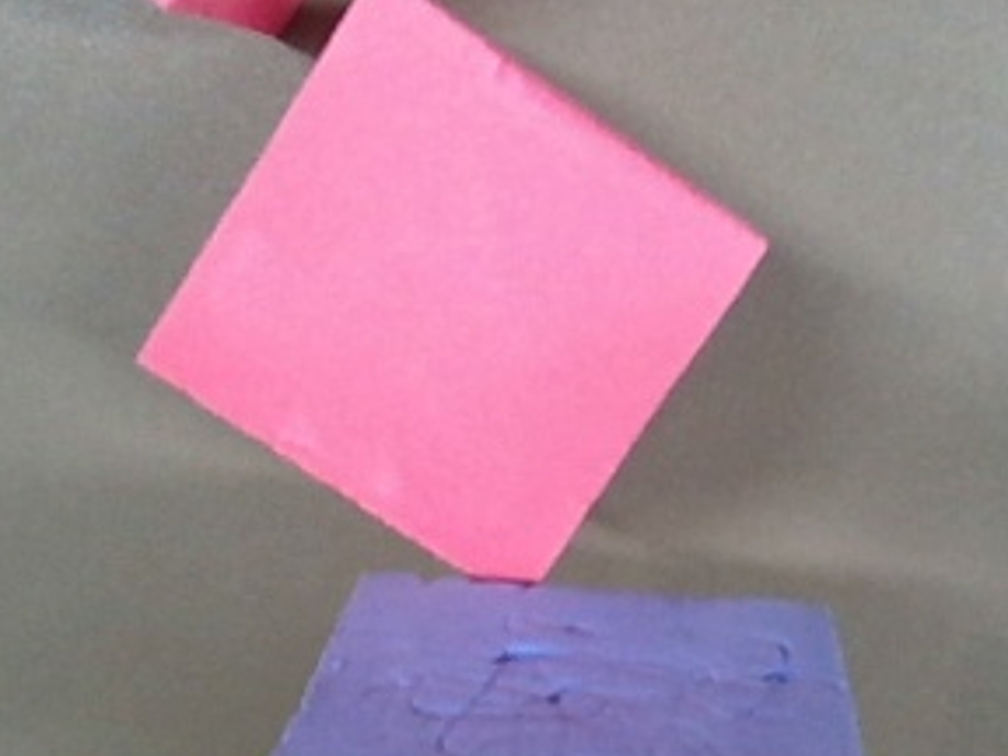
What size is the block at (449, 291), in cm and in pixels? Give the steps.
Actual size ≈ 5.9 cm
Edge pixels: (260, 165), (644, 422)
Apparent size = √((644 - 260)² + (422 - 165)²) = 462 px
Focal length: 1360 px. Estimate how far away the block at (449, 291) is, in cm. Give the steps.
Depth = focal length · actual size / apparent size = 1360 · 5.9 / 462 = 17.4 cm
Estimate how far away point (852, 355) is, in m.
0.24
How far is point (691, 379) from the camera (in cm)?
23.8
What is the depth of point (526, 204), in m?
0.17
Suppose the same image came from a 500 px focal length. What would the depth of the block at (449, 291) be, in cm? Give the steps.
Depth = focal length · actual size / apparent size = 500 · 5.9 / 462 = 6.4 cm
